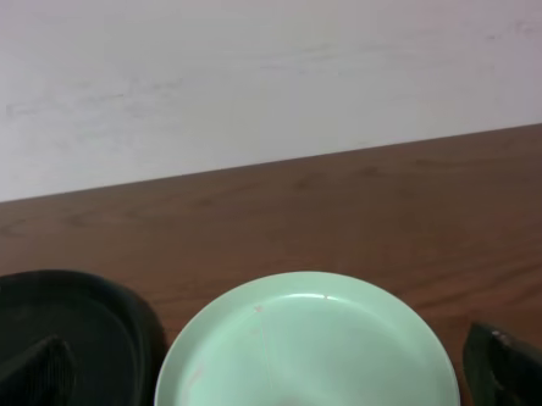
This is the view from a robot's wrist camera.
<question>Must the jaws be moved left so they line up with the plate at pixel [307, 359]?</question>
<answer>Nope.</answer>
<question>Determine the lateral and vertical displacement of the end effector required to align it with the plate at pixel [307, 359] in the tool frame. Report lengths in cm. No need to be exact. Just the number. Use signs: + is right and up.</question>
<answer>[4, -14]</answer>
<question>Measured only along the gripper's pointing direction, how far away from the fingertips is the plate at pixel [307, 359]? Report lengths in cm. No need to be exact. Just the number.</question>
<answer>15</answer>
